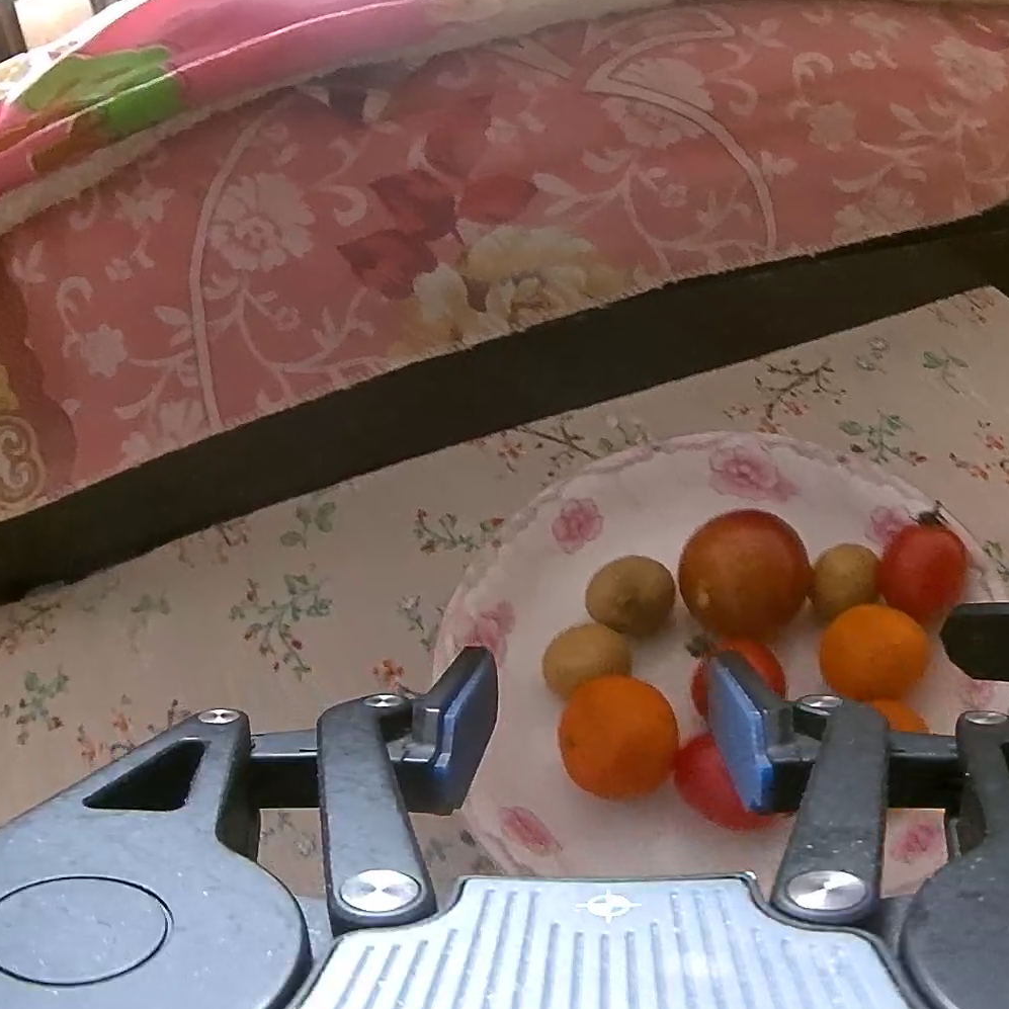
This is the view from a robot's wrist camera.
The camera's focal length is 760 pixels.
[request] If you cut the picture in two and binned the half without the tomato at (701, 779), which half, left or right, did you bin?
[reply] left
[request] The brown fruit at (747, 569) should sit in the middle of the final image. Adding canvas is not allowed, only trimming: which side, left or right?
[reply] left
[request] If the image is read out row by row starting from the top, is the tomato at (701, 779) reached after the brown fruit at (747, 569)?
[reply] yes
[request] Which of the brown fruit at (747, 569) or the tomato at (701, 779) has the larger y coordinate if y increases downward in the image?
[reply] the tomato
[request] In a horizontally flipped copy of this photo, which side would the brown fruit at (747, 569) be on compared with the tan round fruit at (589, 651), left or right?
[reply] left
